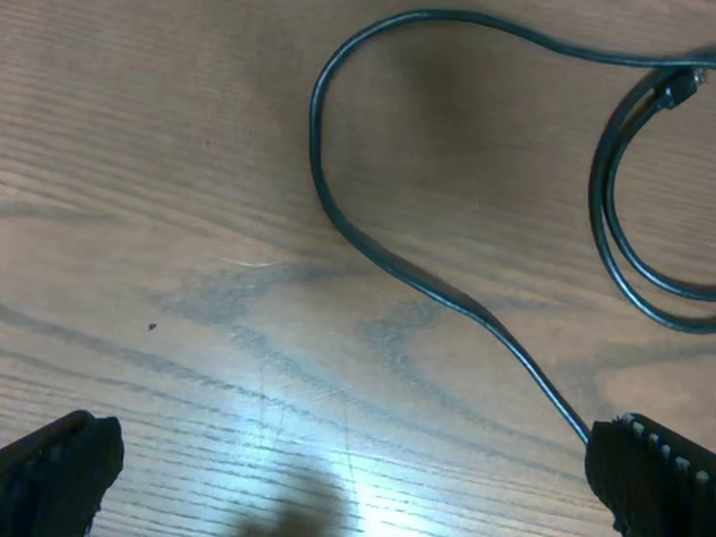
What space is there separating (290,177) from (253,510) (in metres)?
0.18

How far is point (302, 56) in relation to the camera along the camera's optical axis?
288mm

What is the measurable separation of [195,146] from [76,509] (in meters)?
0.23

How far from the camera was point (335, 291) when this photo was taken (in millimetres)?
280

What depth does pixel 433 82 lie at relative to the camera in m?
0.29

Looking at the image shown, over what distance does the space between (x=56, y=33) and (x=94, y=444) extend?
282mm

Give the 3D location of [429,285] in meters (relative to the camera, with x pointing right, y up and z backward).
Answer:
(0.039, -0.009, -0.280)

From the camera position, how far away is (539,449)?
0.910ft

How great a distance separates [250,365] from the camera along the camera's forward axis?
0.28 metres

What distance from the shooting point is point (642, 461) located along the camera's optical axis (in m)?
0.08

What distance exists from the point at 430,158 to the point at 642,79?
13.3 centimetres

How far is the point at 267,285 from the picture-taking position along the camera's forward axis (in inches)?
10.98

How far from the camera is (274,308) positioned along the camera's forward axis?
27.8cm

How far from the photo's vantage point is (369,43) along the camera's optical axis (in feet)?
0.95

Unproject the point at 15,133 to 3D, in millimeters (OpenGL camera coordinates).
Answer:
(-189, 75, -280)

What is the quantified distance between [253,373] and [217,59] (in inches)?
6.91

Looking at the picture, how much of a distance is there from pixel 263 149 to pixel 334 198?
0.05 metres

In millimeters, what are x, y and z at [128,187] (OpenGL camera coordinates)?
(-126, 45, -280)
